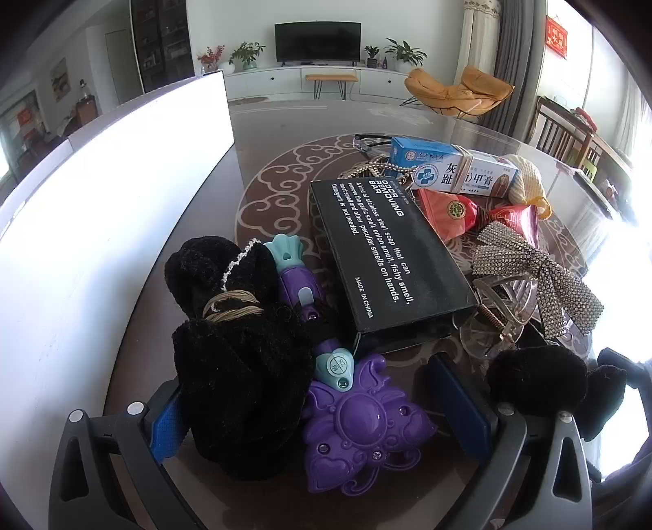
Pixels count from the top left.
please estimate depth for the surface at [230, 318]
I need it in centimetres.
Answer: 8.7 centimetres
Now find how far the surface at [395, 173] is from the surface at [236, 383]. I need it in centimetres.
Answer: 17.3 centimetres
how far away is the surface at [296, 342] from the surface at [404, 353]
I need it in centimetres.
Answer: 5.9 centimetres
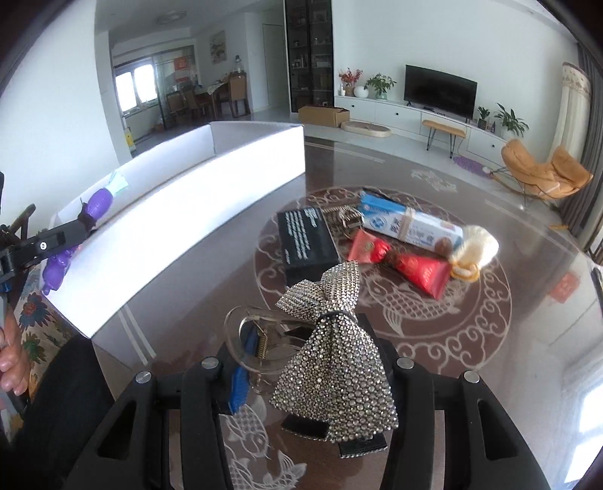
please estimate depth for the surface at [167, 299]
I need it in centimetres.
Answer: 24.5 centimetres
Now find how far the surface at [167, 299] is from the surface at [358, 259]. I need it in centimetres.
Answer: 23.7 centimetres
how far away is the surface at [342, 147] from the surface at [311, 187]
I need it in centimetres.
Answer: 25.8 centimetres
